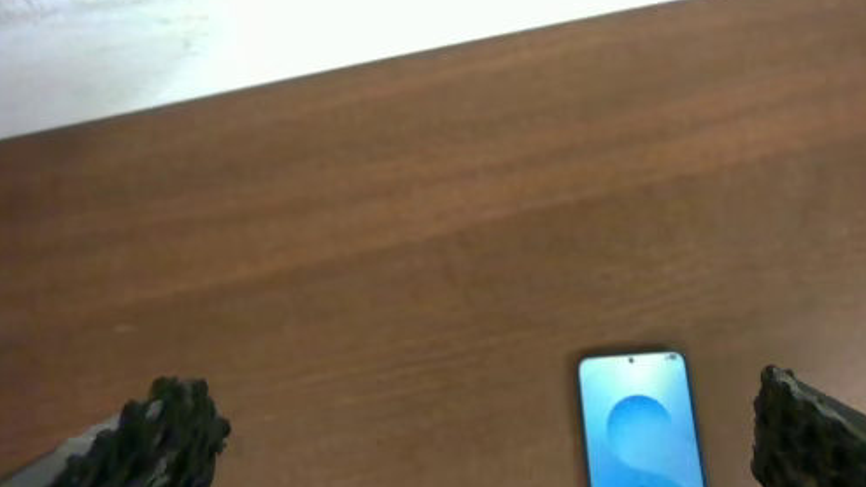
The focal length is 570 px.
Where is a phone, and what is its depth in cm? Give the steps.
Position in the image: (635, 391)
Edge pixels: (587, 446), (695, 434)
Span in the image = √((695 − 587)² + (446 − 434)²) = 109 px
Real span ≈ 7.2 cm
Distance from the camera = focal length × real span ÷ span in the image = 570 × 7.2 ÷ 109 = 37.7 cm
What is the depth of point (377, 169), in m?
0.43
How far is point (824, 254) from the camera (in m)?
0.42
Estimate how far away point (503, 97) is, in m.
0.45
